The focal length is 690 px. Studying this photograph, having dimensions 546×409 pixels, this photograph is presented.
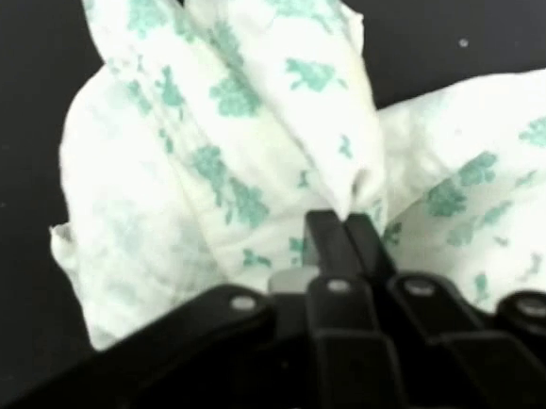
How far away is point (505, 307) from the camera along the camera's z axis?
4.94 inches

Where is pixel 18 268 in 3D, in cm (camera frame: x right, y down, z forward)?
(-9.8, 2.4, 26.0)

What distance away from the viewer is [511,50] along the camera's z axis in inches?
8.96

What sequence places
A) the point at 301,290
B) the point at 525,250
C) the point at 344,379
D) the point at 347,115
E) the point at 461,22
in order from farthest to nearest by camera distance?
the point at 461,22 → the point at 525,250 → the point at 347,115 → the point at 301,290 → the point at 344,379

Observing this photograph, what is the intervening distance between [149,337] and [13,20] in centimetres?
16.6

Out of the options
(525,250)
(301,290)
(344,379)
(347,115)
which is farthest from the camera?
(525,250)

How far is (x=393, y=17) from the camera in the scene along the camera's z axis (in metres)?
0.226

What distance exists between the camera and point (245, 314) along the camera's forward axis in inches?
4.60

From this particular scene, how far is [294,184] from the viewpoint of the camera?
0.565 feet

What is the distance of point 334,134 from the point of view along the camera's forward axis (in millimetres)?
164

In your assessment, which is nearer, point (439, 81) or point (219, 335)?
point (219, 335)

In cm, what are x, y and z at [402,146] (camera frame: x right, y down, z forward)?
(4.0, -1.9, 22.3)

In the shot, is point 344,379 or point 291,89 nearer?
point 344,379

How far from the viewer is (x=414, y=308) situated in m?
0.123

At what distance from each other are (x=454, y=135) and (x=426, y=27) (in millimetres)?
37

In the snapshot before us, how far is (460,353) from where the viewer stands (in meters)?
0.103

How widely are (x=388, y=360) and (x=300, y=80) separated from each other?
0.281ft

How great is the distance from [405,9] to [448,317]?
0.133 m

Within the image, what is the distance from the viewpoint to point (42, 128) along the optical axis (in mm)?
243

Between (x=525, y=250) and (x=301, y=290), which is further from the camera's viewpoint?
(x=525, y=250)

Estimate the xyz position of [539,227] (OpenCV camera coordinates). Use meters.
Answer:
(0.075, 0.006, 0.203)

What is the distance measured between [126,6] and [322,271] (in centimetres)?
10.0

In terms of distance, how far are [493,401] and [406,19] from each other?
159 mm
